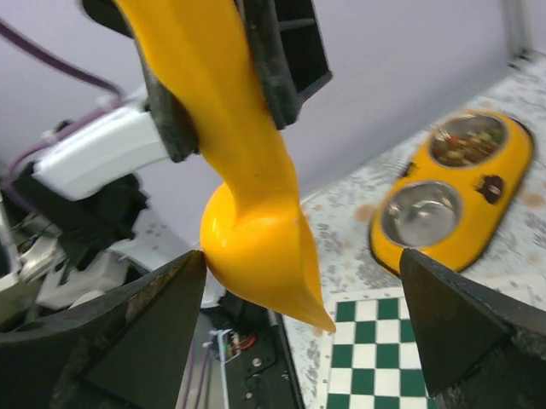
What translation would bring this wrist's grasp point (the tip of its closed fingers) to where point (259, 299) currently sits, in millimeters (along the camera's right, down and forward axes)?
(-18, 19, 3)

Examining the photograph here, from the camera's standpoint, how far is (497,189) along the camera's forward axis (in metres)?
0.560

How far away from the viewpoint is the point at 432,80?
2.635 ft

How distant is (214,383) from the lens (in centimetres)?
68.2

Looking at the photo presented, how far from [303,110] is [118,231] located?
488 millimetres

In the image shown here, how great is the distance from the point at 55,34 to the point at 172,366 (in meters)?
0.703

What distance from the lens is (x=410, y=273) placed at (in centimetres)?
13.2

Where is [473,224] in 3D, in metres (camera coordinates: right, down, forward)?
(0.309, 0.031, 0.543)

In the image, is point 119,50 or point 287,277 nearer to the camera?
point 287,277

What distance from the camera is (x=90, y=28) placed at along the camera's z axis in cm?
64.2

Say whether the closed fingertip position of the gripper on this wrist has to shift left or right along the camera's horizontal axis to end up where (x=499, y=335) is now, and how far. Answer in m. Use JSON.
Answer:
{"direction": "right", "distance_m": 0.032}

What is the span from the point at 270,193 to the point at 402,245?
51.4 cm

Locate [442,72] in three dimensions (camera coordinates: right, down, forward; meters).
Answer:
(0.378, -0.297, 0.793)

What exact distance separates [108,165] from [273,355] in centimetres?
43.7

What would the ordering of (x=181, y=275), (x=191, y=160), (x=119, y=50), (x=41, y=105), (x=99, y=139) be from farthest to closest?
1. (x=191, y=160)
2. (x=41, y=105)
3. (x=119, y=50)
4. (x=99, y=139)
5. (x=181, y=275)

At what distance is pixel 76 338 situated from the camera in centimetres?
6.9

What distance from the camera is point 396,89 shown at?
2.630 ft

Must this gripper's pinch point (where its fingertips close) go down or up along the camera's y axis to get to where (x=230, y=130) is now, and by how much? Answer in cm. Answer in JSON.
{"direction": "up", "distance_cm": 4.0}

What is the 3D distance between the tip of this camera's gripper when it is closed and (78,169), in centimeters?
30.0

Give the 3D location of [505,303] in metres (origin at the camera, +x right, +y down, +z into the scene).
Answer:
(0.056, 0.024, 0.084)

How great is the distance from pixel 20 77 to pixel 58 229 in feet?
1.333

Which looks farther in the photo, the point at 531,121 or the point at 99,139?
the point at 531,121

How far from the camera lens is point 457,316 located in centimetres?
8.9

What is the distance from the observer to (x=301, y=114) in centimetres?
80.5

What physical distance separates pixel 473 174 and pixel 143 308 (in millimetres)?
617

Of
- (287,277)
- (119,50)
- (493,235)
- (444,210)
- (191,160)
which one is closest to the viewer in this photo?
(287,277)

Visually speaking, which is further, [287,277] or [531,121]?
[531,121]
